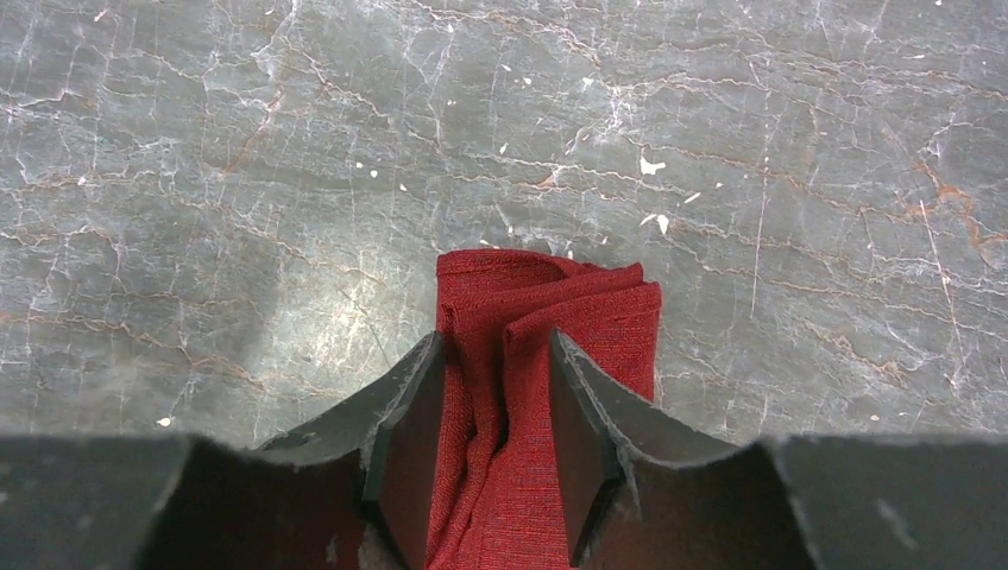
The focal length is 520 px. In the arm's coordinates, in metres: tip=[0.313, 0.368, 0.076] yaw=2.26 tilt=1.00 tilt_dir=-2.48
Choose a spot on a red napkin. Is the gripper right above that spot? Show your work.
Red napkin: pixel (512, 293)
Spot straight below the gripper: (493, 345)
Error right in the image ≈ 0.007 m
Error up in the image ≈ 0.019 m
Image right, in the arm's axes = (cos(yaw), sin(yaw)) = (cos(2.26), sin(2.26)) = (-0.636, 0.772)
Image up, in the arm's axes = (-sin(yaw), cos(yaw)) = (-0.772, -0.636)
Move = error right × image right + error up × image up = 0.007 × (-0.636, 0.772) + 0.019 × (-0.772, -0.636) = (-0.019, -0.007) m
Goal = tip + move = (0.313, 0.368) + (-0.019, -0.007) = (0.294, 0.361) m
Distance to move = √((-0.019)² + (-0.007)²) = 0.02025 m
Lined up (within 0.02 m)? 0.02025 ≥ 0.02, so no
